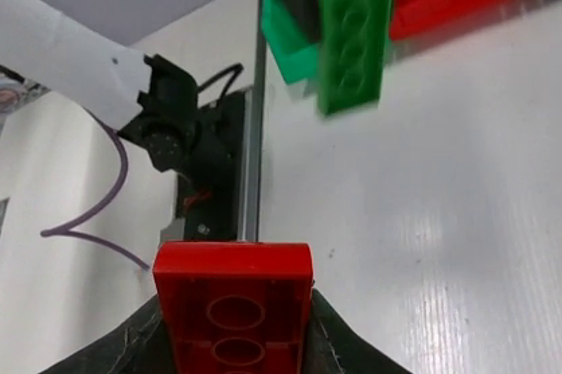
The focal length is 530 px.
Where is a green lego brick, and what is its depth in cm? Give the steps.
Position in the image: (358, 4)
Edges: (323, 41), (386, 42)
Span in pixels = sqrt((386 - 323)^2 + (42 - 41)^2) = 63 px
Actual span: about 2.8 cm
Depth = focal length * actual span / span in pixels = 530 * 2.8 / 63 = 23.6 cm
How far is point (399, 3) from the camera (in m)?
0.549
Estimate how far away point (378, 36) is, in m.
0.229
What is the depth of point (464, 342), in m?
0.396
